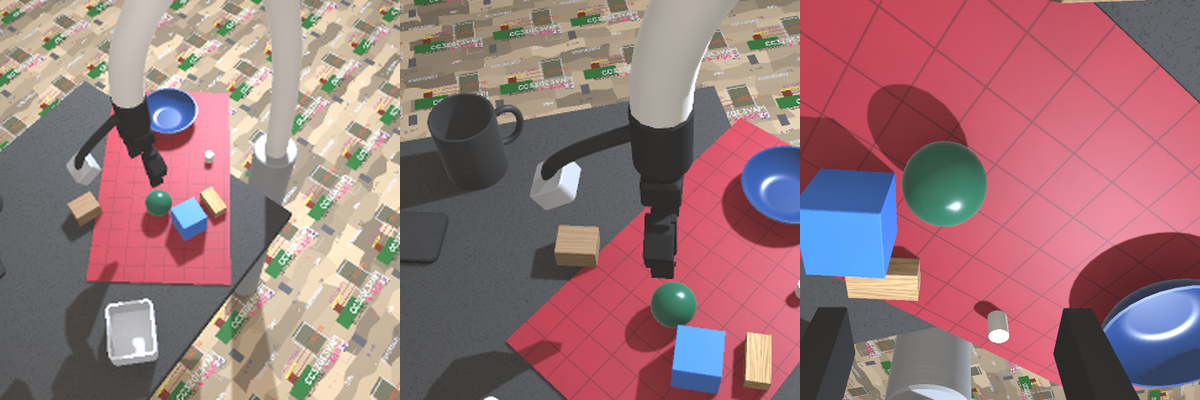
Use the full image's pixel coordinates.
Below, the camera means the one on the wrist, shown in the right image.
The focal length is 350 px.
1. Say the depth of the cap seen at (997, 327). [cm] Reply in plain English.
Looks like 29.6 centimeters.
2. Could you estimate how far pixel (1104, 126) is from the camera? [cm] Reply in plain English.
Close to 23.0 centimeters.
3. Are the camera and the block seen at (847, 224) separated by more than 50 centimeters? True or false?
False.
